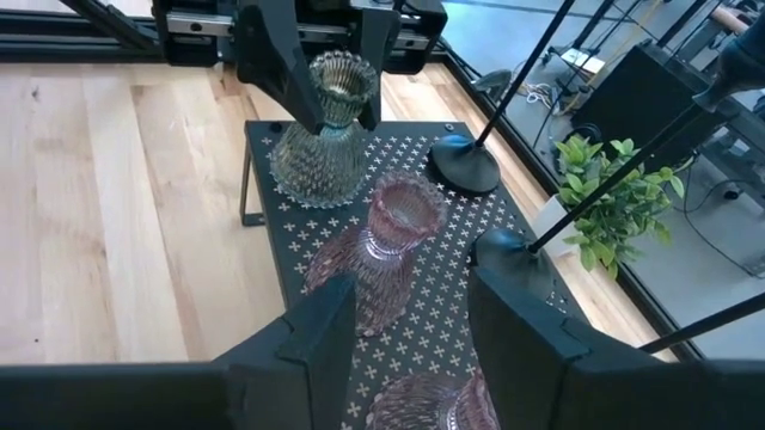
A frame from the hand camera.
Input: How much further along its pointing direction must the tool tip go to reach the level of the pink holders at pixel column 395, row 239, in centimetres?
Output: 7.0 cm
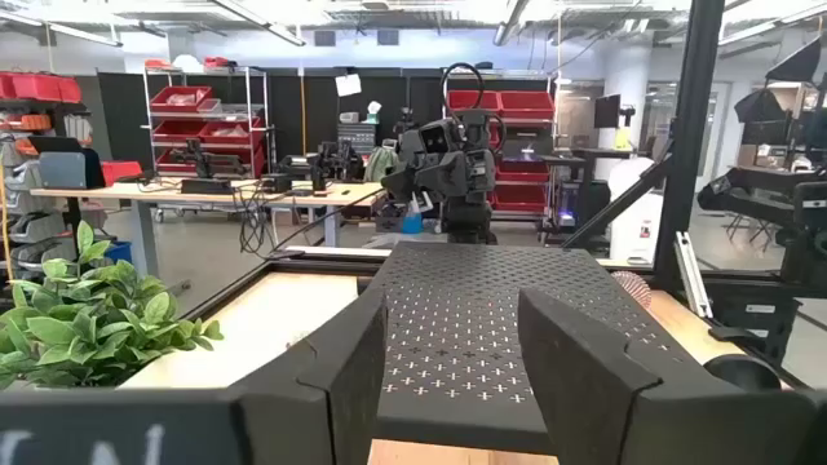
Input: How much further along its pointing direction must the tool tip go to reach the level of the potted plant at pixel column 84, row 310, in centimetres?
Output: 17.2 cm
